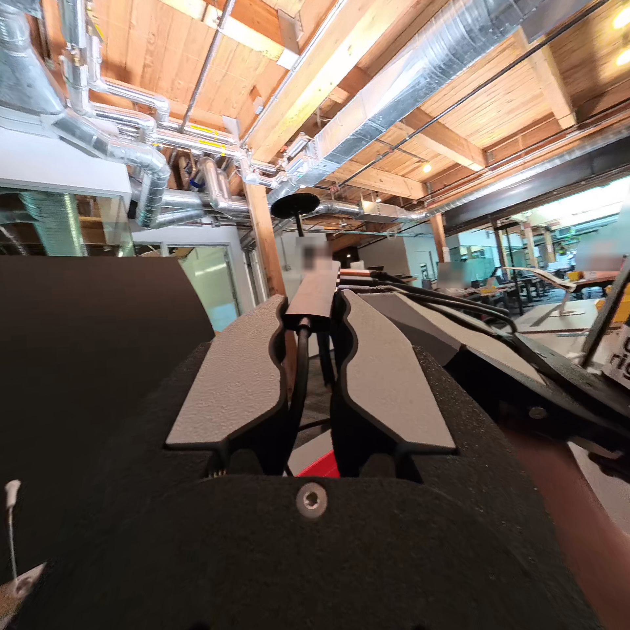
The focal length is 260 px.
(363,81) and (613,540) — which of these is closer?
(613,540)

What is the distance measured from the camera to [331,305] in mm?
125

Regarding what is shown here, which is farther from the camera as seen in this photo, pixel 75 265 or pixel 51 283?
pixel 75 265

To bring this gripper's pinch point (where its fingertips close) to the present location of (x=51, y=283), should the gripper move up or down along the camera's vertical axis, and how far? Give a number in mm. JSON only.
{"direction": "up", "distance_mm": 39}

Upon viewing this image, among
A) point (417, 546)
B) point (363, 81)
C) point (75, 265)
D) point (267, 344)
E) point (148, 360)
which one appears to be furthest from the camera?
point (363, 81)

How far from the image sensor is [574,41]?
298.3cm

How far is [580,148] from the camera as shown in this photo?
409.5cm

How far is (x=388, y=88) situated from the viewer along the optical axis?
2121 millimetres

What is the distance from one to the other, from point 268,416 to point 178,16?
10.469ft

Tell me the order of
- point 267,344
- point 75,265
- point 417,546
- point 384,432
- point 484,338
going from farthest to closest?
point 75,265 > point 484,338 > point 267,344 > point 384,432 > point 417,546

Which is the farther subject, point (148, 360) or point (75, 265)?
point (75, 265)

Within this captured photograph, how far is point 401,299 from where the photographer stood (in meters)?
0.14

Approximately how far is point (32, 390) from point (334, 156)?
10.196 feet

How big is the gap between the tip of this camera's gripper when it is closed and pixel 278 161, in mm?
3493

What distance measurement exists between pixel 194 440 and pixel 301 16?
3.21m

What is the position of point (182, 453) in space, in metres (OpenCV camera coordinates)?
(-0.030, 0.032, 0.060)

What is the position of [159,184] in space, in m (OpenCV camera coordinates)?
(-1.522, -1.272, 2.584)

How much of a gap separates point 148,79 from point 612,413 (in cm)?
364.6

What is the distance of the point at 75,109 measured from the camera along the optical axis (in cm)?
191.5

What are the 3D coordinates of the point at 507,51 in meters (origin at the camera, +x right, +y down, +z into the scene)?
(2.119, -2.911, 2.915)

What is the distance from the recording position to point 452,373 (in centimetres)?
12.3

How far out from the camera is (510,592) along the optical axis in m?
0.04

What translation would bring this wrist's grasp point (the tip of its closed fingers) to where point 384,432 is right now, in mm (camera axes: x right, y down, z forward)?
(18, 38, -79)

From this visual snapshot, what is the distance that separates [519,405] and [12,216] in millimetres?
4782

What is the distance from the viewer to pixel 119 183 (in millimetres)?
2331

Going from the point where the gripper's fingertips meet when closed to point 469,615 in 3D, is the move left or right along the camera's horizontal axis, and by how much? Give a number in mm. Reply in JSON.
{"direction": "right", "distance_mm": 23}
